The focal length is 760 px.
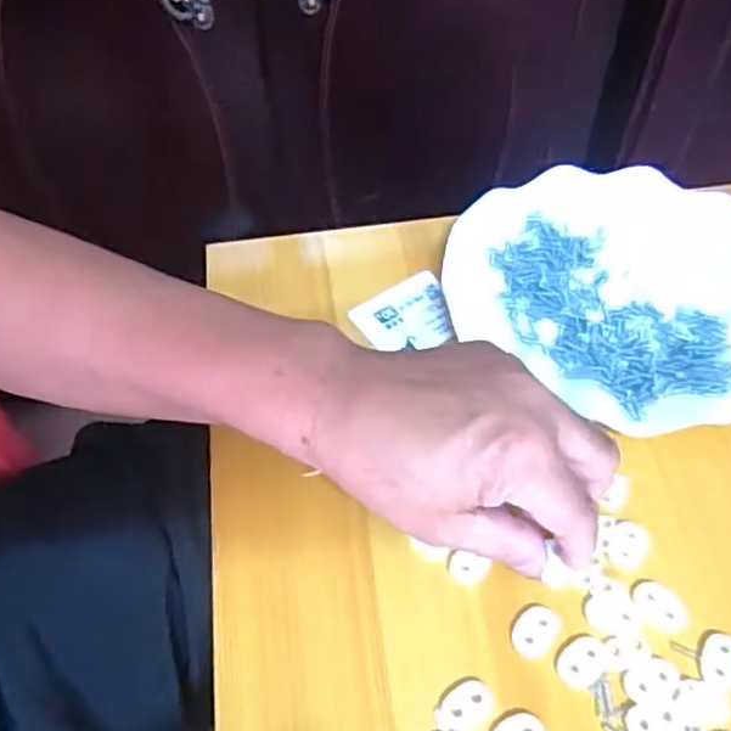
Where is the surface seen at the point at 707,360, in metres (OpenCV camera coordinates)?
(0.173, -0.001, 0.408)

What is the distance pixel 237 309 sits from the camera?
0.34 m

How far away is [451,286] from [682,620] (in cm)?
20.7

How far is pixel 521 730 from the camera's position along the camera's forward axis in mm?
310

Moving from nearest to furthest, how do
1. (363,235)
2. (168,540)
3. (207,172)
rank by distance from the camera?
1. (168,540)
2. (363,235)
3. (207,172)

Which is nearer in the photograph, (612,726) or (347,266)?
(612,726)

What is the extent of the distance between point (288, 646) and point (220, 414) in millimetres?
109

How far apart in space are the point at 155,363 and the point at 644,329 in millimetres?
265

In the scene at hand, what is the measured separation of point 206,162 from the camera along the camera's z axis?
2.318ft

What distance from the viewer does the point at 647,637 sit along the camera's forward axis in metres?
0.33

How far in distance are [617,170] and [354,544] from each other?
11.16 inches

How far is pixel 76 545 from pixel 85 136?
0.41m

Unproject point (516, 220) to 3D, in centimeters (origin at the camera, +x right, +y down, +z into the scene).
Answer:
(8.7, -8.5, 46.7)

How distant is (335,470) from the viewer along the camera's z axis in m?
0.31

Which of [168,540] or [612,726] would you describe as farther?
[168,540]

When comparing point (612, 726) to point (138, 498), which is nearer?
point (612, 726)

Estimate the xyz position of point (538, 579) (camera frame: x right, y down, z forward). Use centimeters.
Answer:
(7.6, 9.7, 34.6)

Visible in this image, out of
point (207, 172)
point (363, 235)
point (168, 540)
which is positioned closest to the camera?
point (168, 540)

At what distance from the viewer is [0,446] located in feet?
1.43

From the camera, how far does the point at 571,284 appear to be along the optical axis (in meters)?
0.45

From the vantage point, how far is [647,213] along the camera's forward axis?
472mm

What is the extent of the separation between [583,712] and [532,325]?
203 mm

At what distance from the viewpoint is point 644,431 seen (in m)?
0.38
